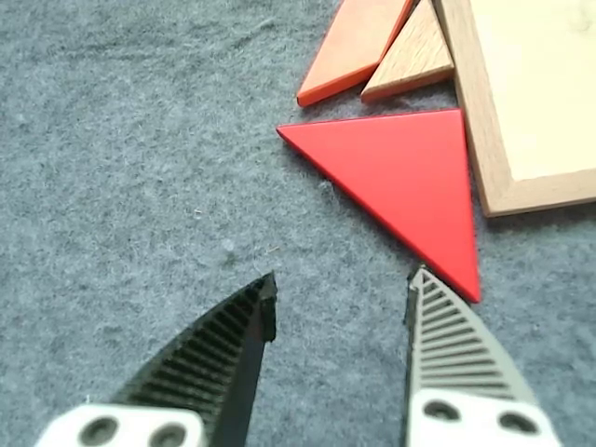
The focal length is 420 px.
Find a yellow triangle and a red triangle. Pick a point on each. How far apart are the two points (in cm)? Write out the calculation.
Yellow triangle: at (416, 60), depth ≈ 15.4 cm
Red triangle: at (400, 163), depth ≈ 14.8 cm
Difference across the image ≈ 3.9 cm
Depth difference = 15.4 − 14.8 = 0.6 cm
Total distance = √(difference across the image² + depth difference²) = √(3.9² + 0.6²) = 3.9 cm
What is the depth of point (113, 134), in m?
0.19
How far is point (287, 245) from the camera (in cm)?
16.1
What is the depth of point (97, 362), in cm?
16.9
